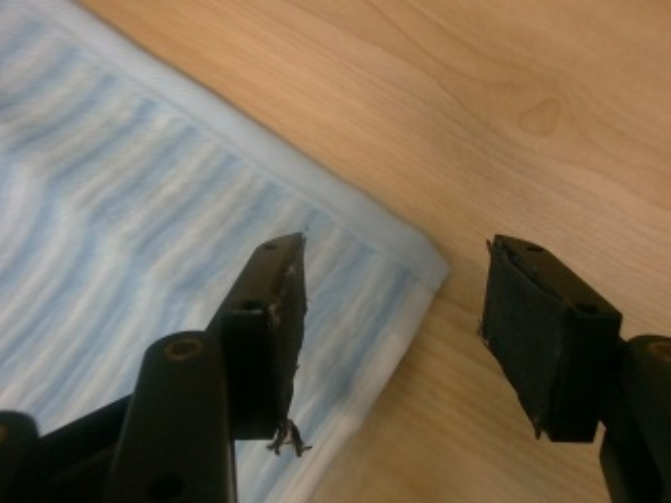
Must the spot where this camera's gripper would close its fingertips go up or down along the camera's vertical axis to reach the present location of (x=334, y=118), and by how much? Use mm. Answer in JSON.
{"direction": "up", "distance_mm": 53}

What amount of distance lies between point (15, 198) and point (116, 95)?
5.2 cm

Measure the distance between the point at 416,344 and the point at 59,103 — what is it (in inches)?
6.12

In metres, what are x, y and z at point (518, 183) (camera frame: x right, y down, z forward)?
(0.061, -0.023, 0.150)

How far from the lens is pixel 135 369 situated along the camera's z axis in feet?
0.522

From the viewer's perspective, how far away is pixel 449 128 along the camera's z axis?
154mm

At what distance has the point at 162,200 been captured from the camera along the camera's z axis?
163 millimetres

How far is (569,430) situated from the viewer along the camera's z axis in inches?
2.95

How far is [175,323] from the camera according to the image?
159mm

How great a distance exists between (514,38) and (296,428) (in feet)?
0.496

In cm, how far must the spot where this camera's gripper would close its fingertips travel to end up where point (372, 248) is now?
4.2

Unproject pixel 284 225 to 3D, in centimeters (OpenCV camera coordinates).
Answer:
(-1.7, -0.9, 15.8)

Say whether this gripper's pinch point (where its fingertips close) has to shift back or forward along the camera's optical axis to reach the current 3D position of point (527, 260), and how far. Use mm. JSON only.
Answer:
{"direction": "back", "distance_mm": 25}

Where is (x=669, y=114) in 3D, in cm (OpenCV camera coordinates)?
(11.1, -4.6, 14.6)

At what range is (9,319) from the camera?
16.5 centimetres

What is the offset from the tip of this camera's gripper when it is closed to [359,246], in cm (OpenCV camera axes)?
(-0.5, -0.8, 4.2)

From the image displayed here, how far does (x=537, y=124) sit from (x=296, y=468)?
5.52 inches

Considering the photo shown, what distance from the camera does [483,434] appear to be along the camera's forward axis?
0.474ft

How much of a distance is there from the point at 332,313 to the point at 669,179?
119 millimetres

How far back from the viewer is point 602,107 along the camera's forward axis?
0.148 m

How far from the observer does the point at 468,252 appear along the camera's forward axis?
0.150 meters

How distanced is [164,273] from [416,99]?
106 mm
